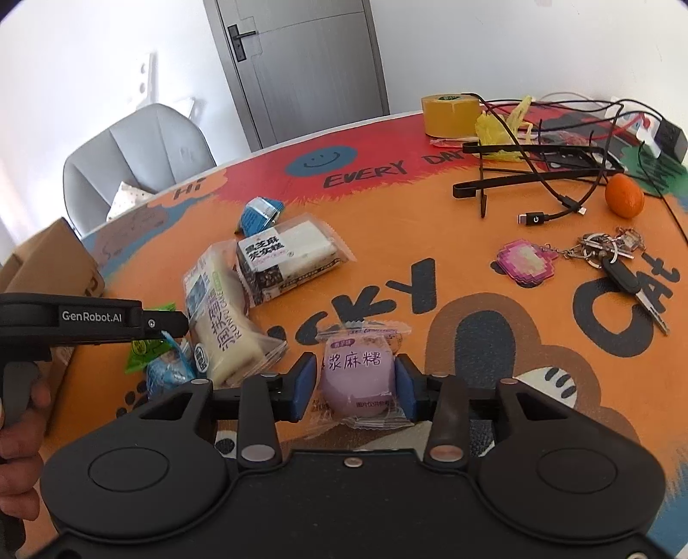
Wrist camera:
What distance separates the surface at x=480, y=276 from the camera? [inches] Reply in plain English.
The estimated depth of the surface at x=480, y=276 from the camera is 8 inches.

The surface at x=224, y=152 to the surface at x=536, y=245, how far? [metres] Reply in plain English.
The Euclidean distance from the surface at x=224, y=152 to the surface at x=536, y=245 measures 1.97 metres.

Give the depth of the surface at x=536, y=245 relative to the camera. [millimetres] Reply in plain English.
From where the picture was taken, the surface at x=536, y=245 is about 217 millimetres away.

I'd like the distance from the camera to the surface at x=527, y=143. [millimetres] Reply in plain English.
The surface at x=527, y=143 lies at roughly 320 millimetres from the camera.

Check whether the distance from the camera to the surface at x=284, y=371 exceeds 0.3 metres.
No

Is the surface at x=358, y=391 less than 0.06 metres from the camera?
No

